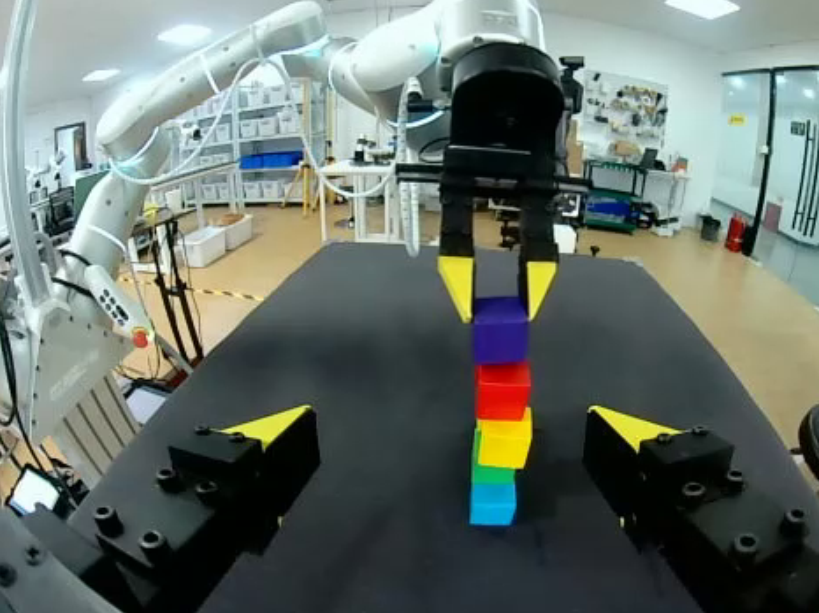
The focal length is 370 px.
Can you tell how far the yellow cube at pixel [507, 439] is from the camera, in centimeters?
The camera is 20.8cm from the yellow cube at pixel [507, 439].
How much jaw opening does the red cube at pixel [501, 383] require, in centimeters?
It measures about 3.1cm.
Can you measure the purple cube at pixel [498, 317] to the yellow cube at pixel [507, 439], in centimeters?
Just about 7.5cm.
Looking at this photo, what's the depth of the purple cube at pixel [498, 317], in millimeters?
210mm.
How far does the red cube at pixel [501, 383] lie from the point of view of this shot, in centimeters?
The red cube at pixel [501, 383] sits about 20.8cm away.
